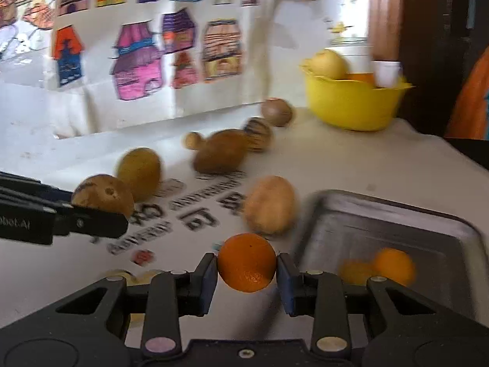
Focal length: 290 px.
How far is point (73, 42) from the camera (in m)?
0.296
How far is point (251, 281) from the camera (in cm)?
13.9
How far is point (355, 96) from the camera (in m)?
0.425
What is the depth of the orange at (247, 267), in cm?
14.7
